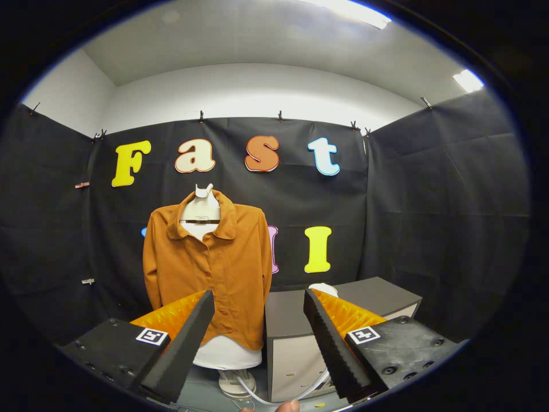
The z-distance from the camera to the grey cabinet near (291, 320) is forty-four centimetres.
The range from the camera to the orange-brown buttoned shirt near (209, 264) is fifty-two centimetres.
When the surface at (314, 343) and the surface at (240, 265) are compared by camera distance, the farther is the surface at (240, 265).
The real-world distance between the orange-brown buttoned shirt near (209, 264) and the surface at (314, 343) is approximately forty centimetres.
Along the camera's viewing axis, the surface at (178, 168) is ninety-two centimetres out.
